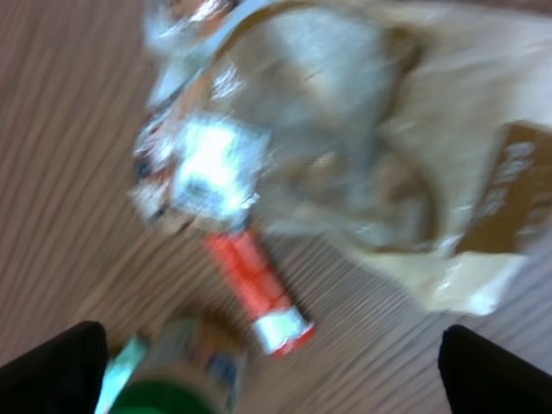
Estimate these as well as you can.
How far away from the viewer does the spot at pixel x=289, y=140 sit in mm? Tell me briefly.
It's 180 millimeters away.
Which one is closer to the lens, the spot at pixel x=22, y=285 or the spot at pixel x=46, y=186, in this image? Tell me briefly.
The spot at pixel x=46, y=186 is closer.
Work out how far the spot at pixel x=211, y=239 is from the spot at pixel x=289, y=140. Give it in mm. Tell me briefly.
~86 millimeters
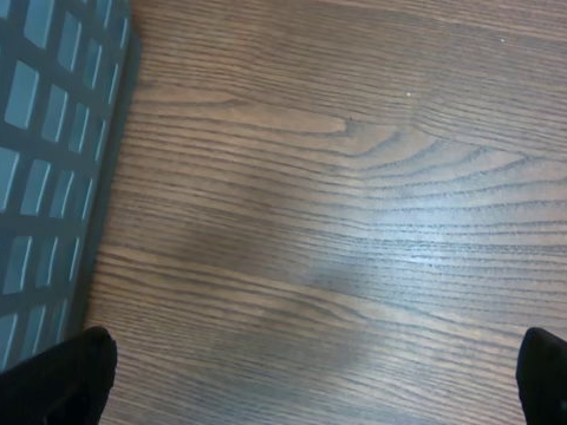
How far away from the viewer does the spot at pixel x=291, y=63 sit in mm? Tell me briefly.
It's 286 millimeters away.
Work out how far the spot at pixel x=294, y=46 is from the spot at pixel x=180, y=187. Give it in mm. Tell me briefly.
~135 millimeters
